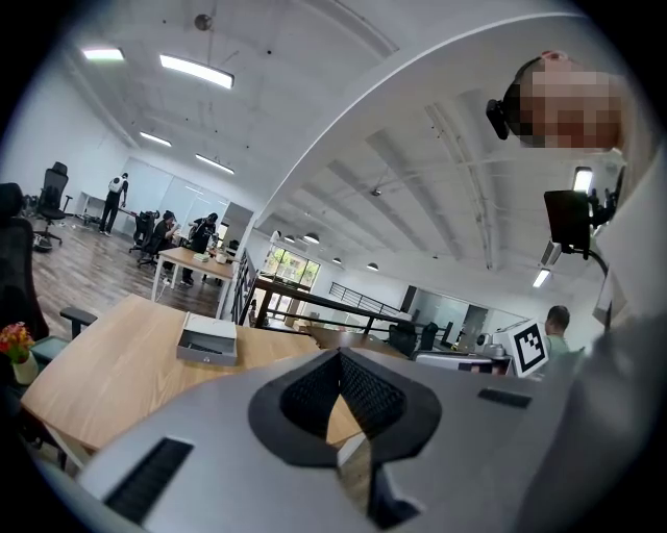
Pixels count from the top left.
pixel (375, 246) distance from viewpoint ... 22ft
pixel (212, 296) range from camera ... 9ft
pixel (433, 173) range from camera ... 8ft
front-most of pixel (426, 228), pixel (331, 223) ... Pixel (426, 228)
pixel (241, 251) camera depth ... 16ft
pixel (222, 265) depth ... 7ft
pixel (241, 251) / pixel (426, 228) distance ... 19ft
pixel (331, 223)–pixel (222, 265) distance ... 15ft
